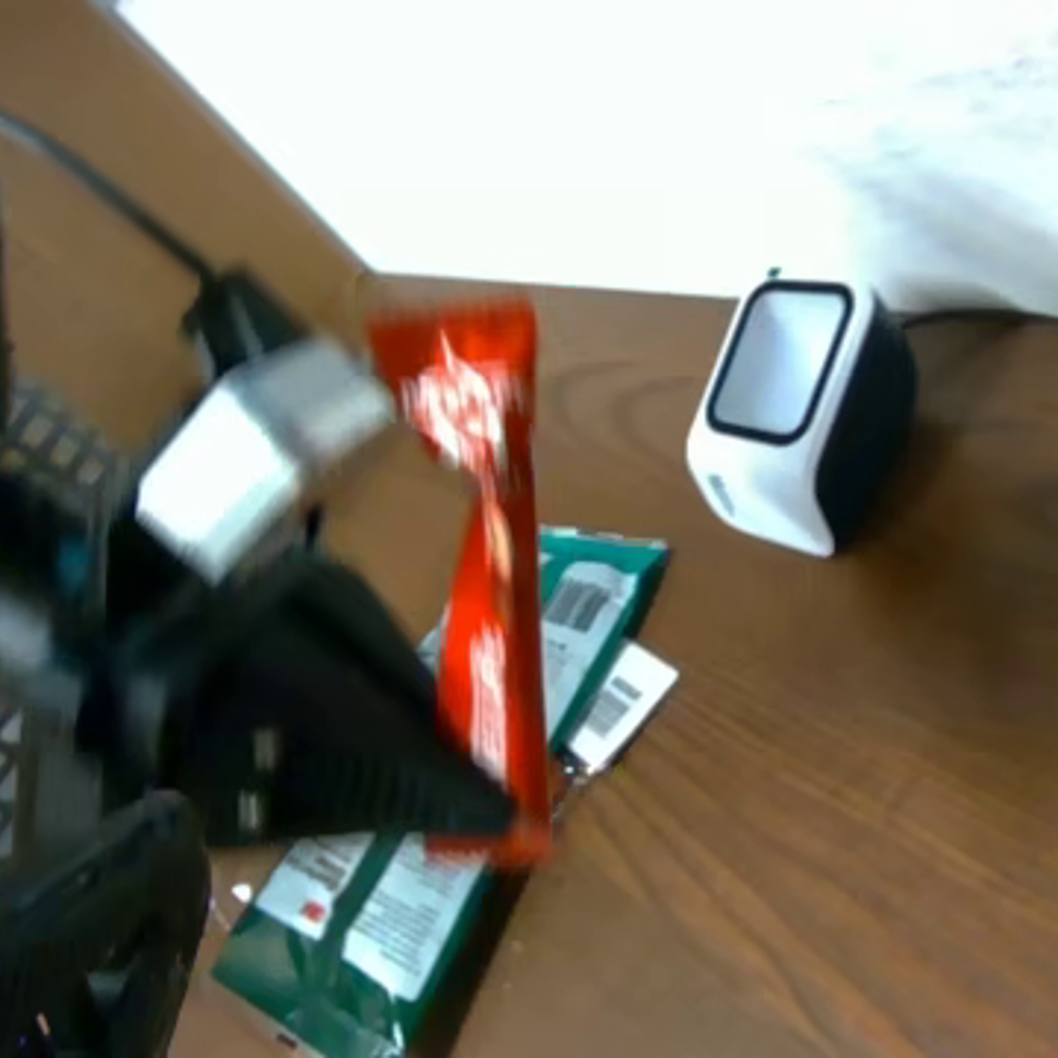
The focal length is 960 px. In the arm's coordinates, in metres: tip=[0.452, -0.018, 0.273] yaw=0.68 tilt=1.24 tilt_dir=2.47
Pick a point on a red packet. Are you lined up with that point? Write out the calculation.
Red packet: pixel (456, 354)
Where the gripper would land, going straight down: below the picture
Error right in the picture ≈ -0.046 m
Error up in the picture ≈ 0.113 m
Picture right, in the arm's axes = (cos(yaw), sin(yaw)) = (cos(0.68), sin(0.68)) = (0.778, 0.629)
Picture up, in the arm's axes = (-sin(yaw), cos(yaw)) = (-0.629, 0.778)
Move = error right × picture right + error up × picture up = -0.046 × (0.778, 0.629) + 0.113 × (-0.629, 0.778) = (-0.107, 0.059) m
New position = tip + move = (0.452, -0.018) + (-0.107, 0.059) = (0.345, 0.041) m
Length of the move = √((-0.107)² + 0.059²) = 0.122 m
Lined up (within 0.02 m)? 0.122 ≥ 0.02, so no
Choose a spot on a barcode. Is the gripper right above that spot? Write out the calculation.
Barcode: pixel (583, 598)
Where the gripper would land, going straight down: below the picture
Error right in the picture ≈ -0.215 m
Error up in the picture ≈ 0.297 m
Picture right, in the arm's axes = (cos(yaw), sin(yaw)) = (cos(0.68), sin(0.68)) = (0.778, 0.629)
Picture up, in the arm's axes = (-sin(yaw), cos(yaw)) = (-0.629, 0.778)
Move = error right × picture right + error up × picture up = -0.215 × (0.778, 0.629) + 0.297 × (-0.629, 0.778) = (-0.354, 0.096) m
New position = tip + move = (0.452, -0.018) + (-0.354, 0.096) = (0.098, 0.078) m
Length of the move = √((-0.354)² + 0.096²) = 0.367 m
Lined up (within 0.02 m)? 0.367 ≥ 0.02, so no
